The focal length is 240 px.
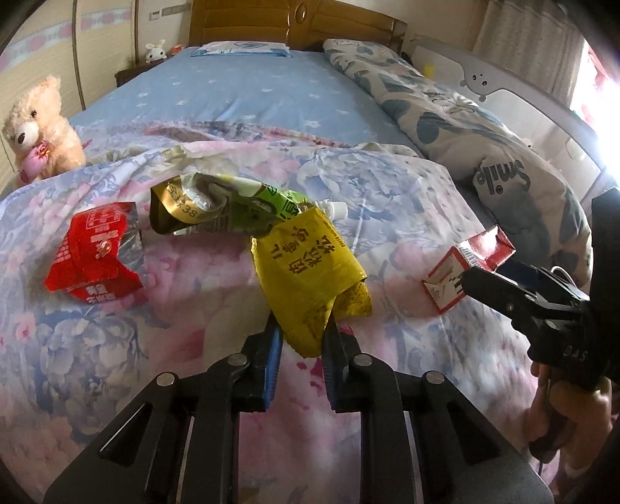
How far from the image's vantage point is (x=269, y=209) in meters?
0.16

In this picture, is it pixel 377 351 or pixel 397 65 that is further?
pixel 397 65

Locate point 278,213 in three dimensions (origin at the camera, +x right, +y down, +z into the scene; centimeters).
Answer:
(-1.3, -2.8, 15.9)

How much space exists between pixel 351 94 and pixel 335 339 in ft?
3.03

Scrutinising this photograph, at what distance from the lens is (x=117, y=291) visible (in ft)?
0.40

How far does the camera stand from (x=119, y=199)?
17.7 cm

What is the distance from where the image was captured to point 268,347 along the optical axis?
0.279 feet

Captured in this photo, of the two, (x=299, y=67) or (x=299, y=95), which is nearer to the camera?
(x=299, y=95)

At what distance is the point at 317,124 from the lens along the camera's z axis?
19.46 inches

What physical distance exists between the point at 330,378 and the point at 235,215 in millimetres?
116

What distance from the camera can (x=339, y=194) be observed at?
21.6 centimetres

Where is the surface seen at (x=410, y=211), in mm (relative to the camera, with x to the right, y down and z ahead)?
(112, -44, 219)

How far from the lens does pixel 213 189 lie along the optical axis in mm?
137

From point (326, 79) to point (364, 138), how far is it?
0.59m

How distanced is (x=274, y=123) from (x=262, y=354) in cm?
50.5

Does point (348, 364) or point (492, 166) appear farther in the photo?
point (492, 166)

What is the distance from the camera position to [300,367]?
124 mm

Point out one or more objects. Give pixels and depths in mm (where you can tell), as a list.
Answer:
- torn red packet (93, 256): 102 mm
- carton (465, 268): 125 mm
- floral quilt (186, 310): 133 mm
- yellow wrapper (306, 268): 106 mm
- teddy bear (39, 128)
